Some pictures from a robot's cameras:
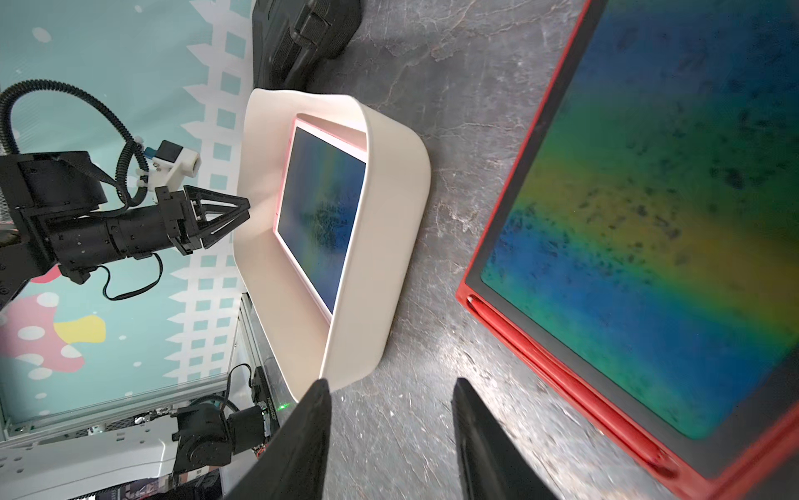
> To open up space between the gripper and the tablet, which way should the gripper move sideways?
Left
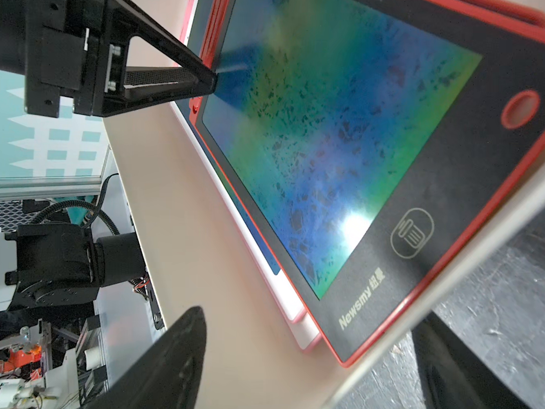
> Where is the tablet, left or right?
Right
